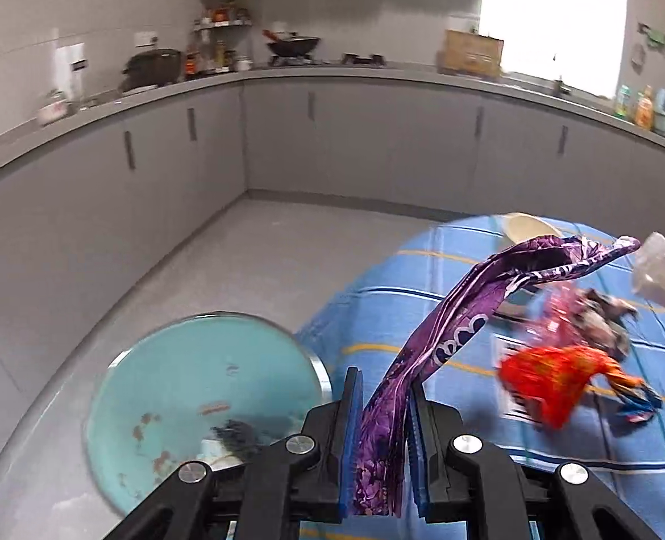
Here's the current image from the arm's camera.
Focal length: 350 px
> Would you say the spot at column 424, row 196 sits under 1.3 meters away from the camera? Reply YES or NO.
NO
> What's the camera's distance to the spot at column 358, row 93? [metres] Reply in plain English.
The depth is 1.58 meters.
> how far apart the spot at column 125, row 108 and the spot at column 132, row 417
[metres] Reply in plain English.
Somewhere around 1.15 meters.
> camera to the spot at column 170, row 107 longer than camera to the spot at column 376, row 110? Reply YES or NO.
NO
